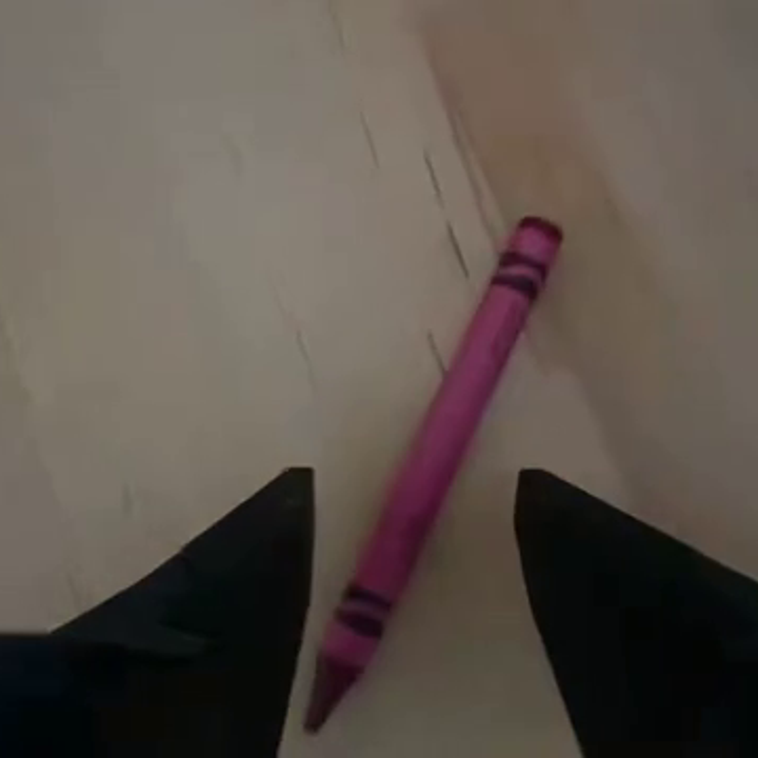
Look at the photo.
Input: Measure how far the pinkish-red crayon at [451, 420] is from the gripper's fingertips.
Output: The separation between the fingertips and the pinkish-red crayon measures 1.4cm.
